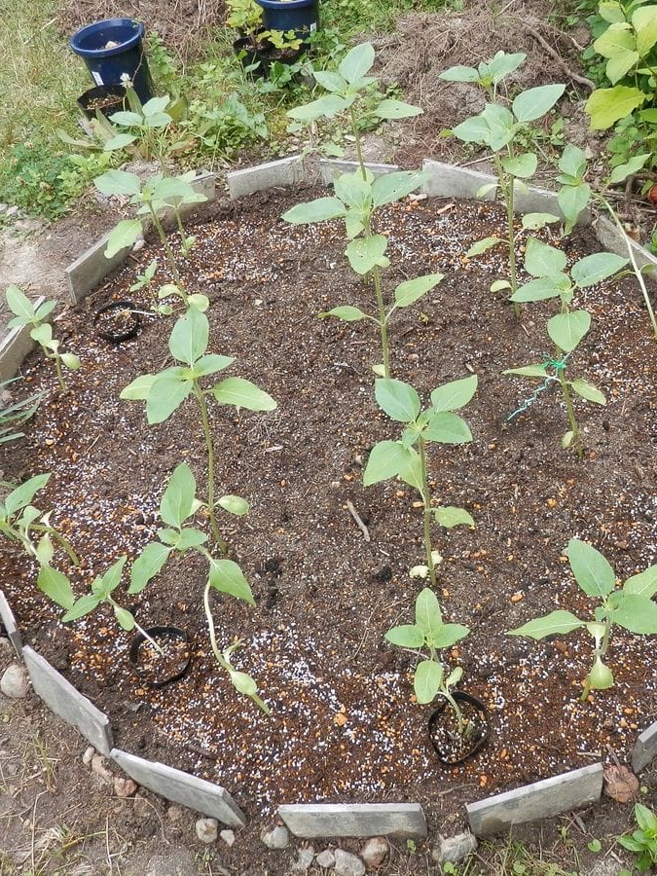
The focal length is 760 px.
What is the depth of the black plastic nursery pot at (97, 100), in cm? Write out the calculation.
Endpoints: (76, 104), (123, 97)
True size ≈ 25.7 cm
Size in the image = √((123 − 76)² + (104 − 97)²) = 48 px
Distance = focal length × true size ÷ size in the image = 760 × 25.7 ÷ 48 = 406.9 cm
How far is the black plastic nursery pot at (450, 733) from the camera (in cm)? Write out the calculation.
Endpoints: (457, 690), (457, 765)
True size ≈ 20.4 cm
Size in the image = 765 − 690 = 75 px
Distance = focal length × true size ÷ size in the image = 760 × 20.4 ÷ 75 = 206.7 cm
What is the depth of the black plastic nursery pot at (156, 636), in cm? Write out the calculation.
Endpoints: (127, 656), (193, 656)
True size ≈ 19.8 cm
Size in the image = 193 − 127 = 66 px
Distance = focal length × true size ÷ size in the image = 760 × 19.8 ÷ 66 = 228.0 cm
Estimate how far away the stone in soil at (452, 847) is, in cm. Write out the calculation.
Endpoints: (433, 854), (477, 843)
True size ≈ 11.6 cm
Size in the image = √((477 − 433)² + (854 − 843)²) = 45 px
Distance = focal length × true size ÷ size in the image = 760 × 11.6 ÷ 45 = 195.9 cm
